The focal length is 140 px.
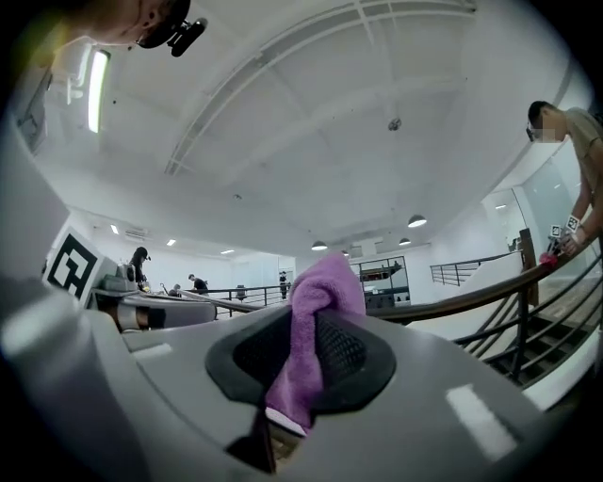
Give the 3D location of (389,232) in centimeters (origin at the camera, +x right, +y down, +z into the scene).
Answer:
(409.3, -17.8, 634.3)

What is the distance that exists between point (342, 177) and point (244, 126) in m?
2.542

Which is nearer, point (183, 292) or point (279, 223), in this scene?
point (183, 292)

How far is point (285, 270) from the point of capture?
7060 mm

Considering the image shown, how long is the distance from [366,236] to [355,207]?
2.748 m

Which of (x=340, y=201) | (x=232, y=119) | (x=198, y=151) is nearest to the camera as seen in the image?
(x=232, y=119)

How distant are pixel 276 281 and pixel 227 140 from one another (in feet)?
18.937

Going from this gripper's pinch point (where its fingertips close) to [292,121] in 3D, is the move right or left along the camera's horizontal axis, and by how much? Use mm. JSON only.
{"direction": "left", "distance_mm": 210}

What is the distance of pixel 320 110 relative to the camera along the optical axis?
69.73 inches

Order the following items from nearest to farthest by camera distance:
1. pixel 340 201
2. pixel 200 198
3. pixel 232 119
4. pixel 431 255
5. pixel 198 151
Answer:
1. pixel 232 119
2. pixel 198 151
3. pixel 200 198
4. pixel 340 201
5. pixel 431 255

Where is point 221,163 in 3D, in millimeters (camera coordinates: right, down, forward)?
(-1752, -1513, 2515)

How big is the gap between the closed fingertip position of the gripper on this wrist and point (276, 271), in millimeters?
6783

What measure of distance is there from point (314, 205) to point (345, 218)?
158.0 centimetres

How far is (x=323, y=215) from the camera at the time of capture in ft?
16.967

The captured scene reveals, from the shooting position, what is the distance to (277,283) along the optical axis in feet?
20.764

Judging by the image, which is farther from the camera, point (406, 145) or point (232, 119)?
point (406, 145)

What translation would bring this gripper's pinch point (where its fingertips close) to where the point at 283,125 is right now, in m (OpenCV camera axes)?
(-0.370, -1.877, 1.877)

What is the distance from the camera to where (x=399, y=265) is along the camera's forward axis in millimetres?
6732

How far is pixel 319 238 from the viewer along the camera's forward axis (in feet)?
23.742

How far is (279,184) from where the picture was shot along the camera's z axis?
11.818ft

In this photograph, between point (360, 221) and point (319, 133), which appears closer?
point (319, 133)

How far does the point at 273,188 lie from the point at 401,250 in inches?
271.45

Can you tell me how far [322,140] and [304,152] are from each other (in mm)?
460

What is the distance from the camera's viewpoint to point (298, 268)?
21.034 ft

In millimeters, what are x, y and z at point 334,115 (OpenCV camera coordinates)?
(437, -1875, 1789)

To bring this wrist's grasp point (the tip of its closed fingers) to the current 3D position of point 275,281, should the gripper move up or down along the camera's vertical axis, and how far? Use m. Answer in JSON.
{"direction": "down", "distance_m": 2.127}

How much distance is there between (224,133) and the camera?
1.912 m
